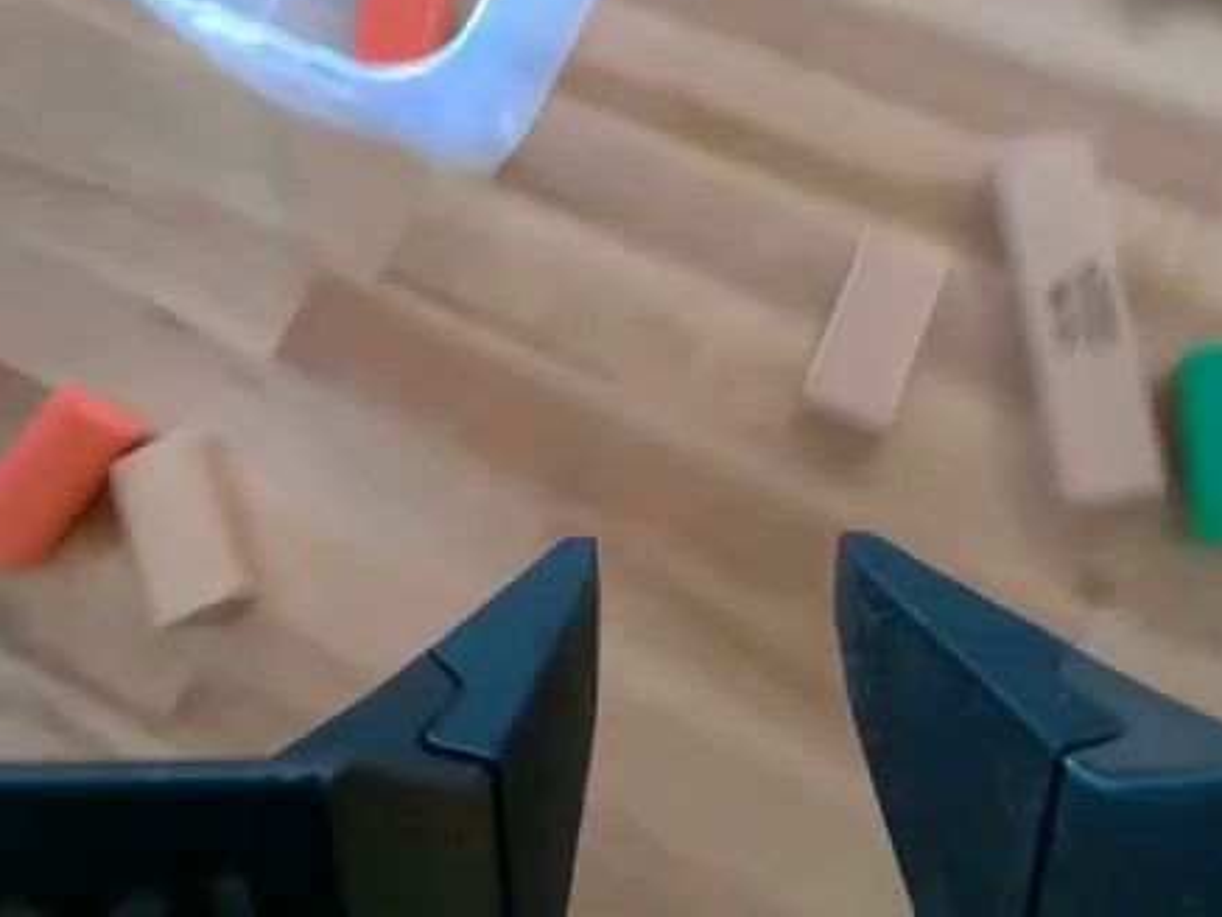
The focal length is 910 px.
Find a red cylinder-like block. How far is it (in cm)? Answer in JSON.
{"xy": [29, 499], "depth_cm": 30.9}
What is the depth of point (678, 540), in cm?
30.6
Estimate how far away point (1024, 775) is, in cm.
6.4
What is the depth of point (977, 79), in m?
0.331
